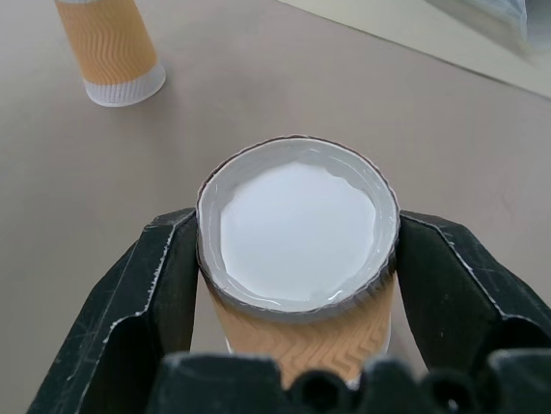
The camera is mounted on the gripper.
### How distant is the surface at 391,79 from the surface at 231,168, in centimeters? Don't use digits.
Twenty-four centimetres.

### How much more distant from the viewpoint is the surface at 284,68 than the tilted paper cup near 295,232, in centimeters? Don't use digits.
Twenty-three centimetres.

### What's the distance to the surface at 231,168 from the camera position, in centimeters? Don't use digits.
Eleven centimetres.

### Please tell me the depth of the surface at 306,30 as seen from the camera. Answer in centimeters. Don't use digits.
Thirty-six centimetres.

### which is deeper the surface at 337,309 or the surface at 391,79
The surface at 391,79.

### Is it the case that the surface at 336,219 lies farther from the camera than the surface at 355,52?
No.

